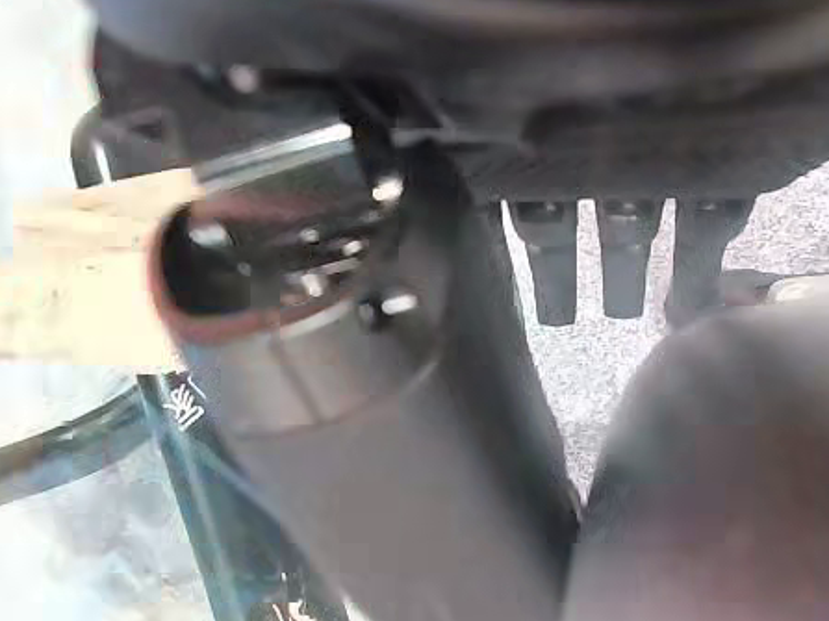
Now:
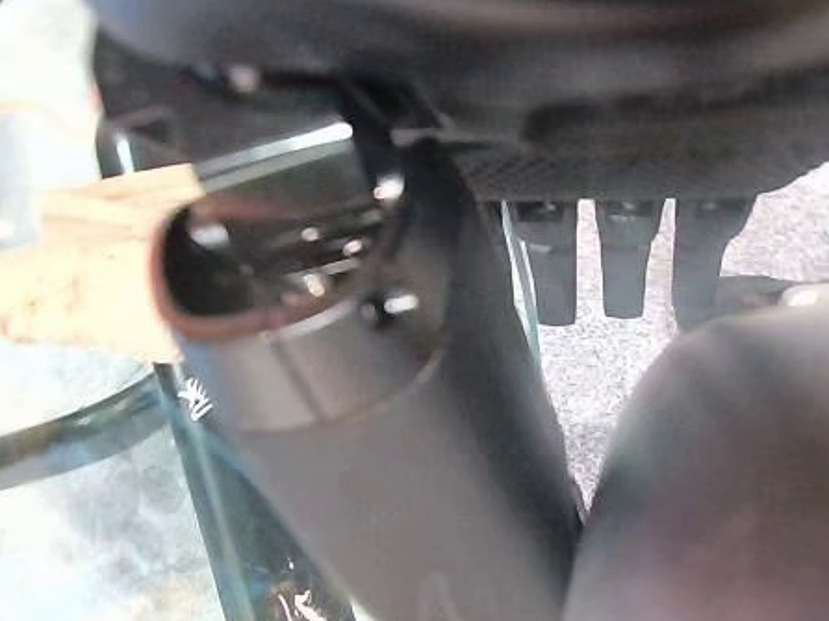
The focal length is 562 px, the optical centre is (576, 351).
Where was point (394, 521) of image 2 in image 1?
moved
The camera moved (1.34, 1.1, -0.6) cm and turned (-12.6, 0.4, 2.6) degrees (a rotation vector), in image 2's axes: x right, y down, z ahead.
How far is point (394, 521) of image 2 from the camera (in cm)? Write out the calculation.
Same point in image 1: it moved, so can't triangulate
Depth ≈ 7.0 cm
